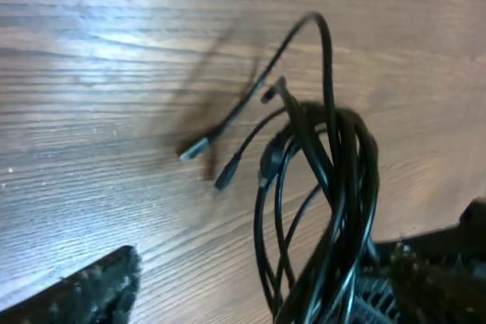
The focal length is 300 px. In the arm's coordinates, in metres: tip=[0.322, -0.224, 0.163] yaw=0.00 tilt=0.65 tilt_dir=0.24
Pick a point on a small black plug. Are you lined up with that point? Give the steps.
Small black plug: pixel (225, 177)
Where the gripper would land if lowered straight down: (135, 145)
Gap right in the picture: about 0.076 m
Gap up in the picture: about -0.043 m
Picture right, in the arm's axes = (cos(yaw), sin(yaw)) = (cos(0.00), sin(0.00)) = (1.000, 0.000)
Picture up, in the arm's axes = (-sin(yaw), cos(yaw)) = (0.000, 1.000)
Move = gap right * picture right + gap up * picture up = 0.076 * (1.000, 0.000) + (-0.043) * (0.000, 1.000) = (0.076, -0.043) m
Goal = tip + move = (0.322, -0.224) + (0.076, -0.043) = (0.398, -0.267) m
Distance to move = sqrt(0.076^2 + (-0.043)^2) = 0.087 m
Lined up (within 0.02 m)? 0.087 >= 0.02, so no
